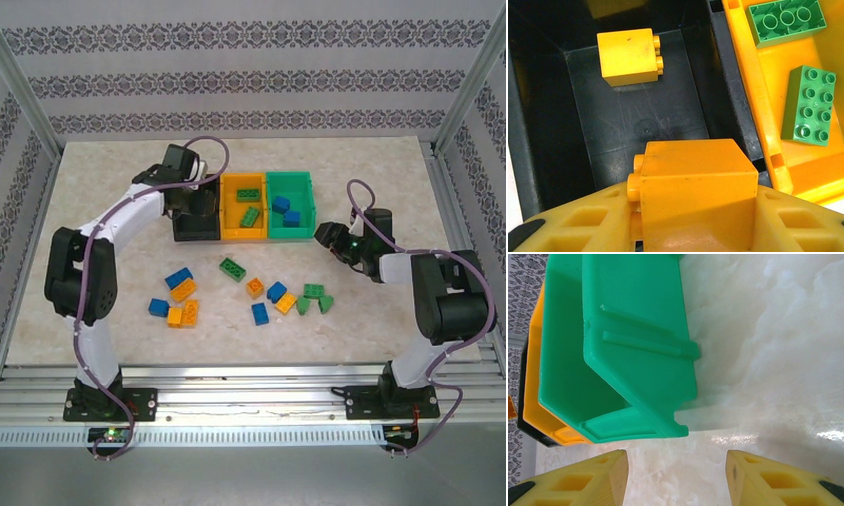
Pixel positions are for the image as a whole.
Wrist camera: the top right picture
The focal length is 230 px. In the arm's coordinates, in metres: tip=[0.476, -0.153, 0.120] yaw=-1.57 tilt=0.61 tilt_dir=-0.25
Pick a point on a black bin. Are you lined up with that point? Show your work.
Black bin: pixel (540, 115)
Where the gripper would land if lowered vertically: (692, 196)
Error right in the image ≈ -0.077 m
Error up in the image ≈ 0.036 m
Image right, in the arm's axes = (cos(yaw), sin(yaw)) = (cos(-1.57), sin(-1.57)) = (0.001, -1.000)
Image up, in the arm's axes = (-sin(yaw), cos(yaw)) = (1.000, 0.001)
Move = error right × image right + error up × image up = -0.077 × (0.001, -1.000) + 0.036 × (1.000, 0.001) = (0.036, 0.077) m
Goal = tip + move = (0.476, -0.153) + (0.036, 0.077) = (0.512, -0.076) m
Distance to move = √(0.036² + 0.077²) = 0.085 m
Lined up (within 0.02 m)? 0.085 ≥ 0.02, so no
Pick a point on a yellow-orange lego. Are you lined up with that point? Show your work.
Yellow-orange lego: pixel (691, 172)
Where the gripper would land if lowered vertically: (692, 196)
Error right in the image ≈ -0.004 m
Error up in the image ≈ 0.012 m
Image right, in the arm's axes = (cos(yaw), sin(yaw)) = (cos(-1.57), sin(-1.57)) = (0.001, -1.000)
Image up, in the arm's axes = (-sin(yaw), cos(yaw)) = (1.000, 0.001)
Move = error right × image right + error up × image up = -0.004 × (0.001, -1.000) + 0.012 × (1.000, 0.001) = (0.012, 0.004) m
Goal = tip + move = (0.476, -0.153) + (0.012, 0.004) = (0.488, -0.149) m
Distance to move = √(0.012² + 0.004²) = 0.013 m
Lined up (within 0.02 m)? 0.013 < 0.02, so yes
